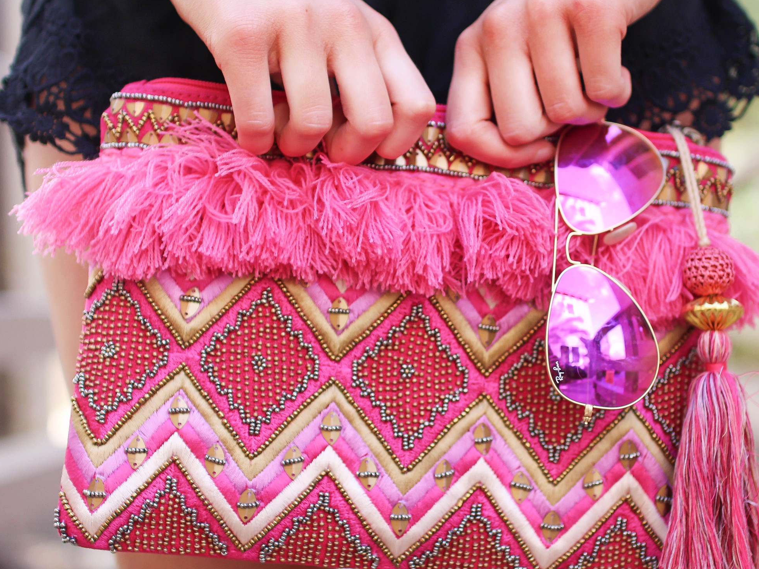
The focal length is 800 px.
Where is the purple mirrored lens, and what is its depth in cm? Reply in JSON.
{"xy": [598, 341], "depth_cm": 34.9}
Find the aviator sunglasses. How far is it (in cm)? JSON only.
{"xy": [585, 291], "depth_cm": 35.4}
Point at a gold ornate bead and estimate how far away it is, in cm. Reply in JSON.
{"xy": [713, 312], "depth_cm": 36.0}
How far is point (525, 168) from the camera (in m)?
0.38
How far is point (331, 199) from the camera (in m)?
0.35
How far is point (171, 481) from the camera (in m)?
0.35
